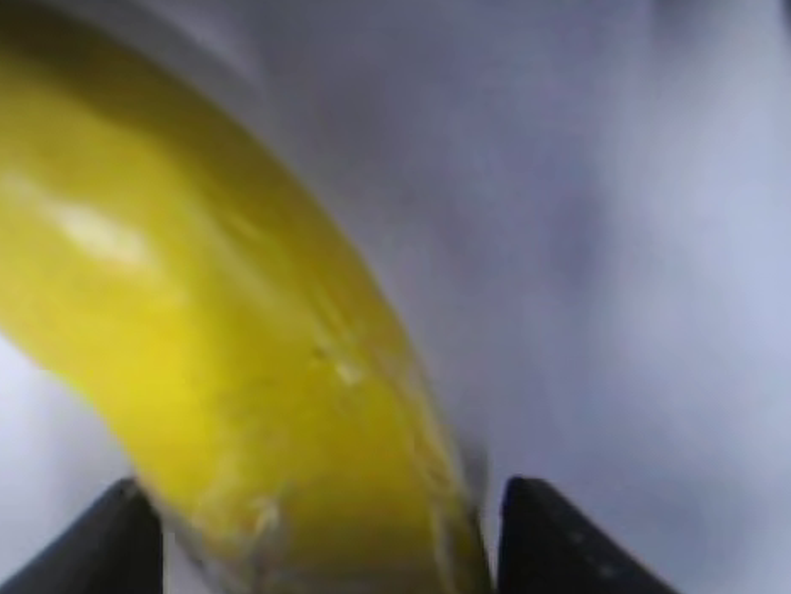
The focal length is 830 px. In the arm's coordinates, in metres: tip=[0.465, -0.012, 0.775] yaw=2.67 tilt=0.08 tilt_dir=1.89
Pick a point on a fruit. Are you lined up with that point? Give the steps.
Fruit: pixel (228, 362)
Spot straight below the gripper: (330, 543)
Offset right in the picture ≈ -0.012 m
Offset up in the picture ≈ 0.040 m
Picture right, in the arm's axes = (cos(yaw), sin(yaw)) = (cos(2.67), sin(2.67)) = (-0.891, 0.454)
Picture up, in the arm's axes = (-sin(yaw), cos(yaw)) = (-0.454, -0.891)
Move = offset right × picture right + offset up × picture up = -0.012 × (-0.891, 0.454) + 0.040 × (-0.454, -0.891) = (-0.007, -0.041) m
New position = tip + move = (0.465, -0.012) + (-0.007, -0.041) = (0.458, -0.053) m
Length of the move = √((-0.007)² + (-0.041)²) = 0.042 m
Lined up (within 0.02 m)? 0.042 ≥ 0.02, so no
